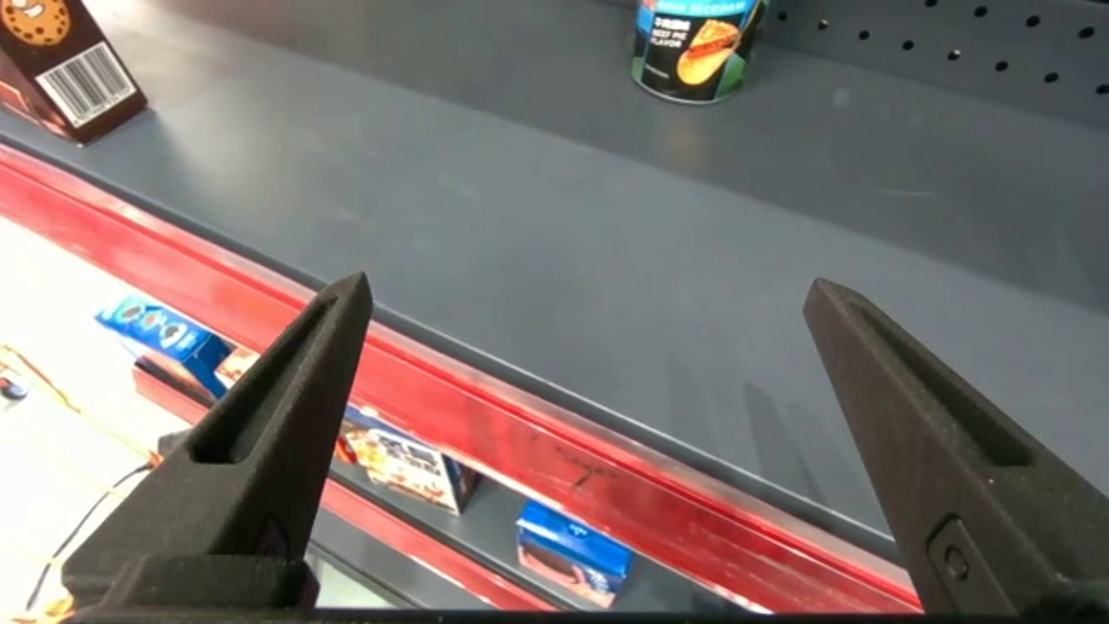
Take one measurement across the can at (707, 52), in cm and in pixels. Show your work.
Real size ≈ 6.6 cm
Edges: (635, 52), (749, 52)
Apparent size = 749 - 635 = 114 px
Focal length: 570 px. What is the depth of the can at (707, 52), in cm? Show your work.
Depth = focal length * real size / apparent size = 570 * 6.6 / 114 = 33.0 cm
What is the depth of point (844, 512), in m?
0.20
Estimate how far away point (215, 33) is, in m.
0.38
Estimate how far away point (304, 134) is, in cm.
31.7
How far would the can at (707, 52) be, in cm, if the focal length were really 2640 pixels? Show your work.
Depth = focal length * real size / apparent size = 2640 * 6.6 / 114 = 152.8 cm
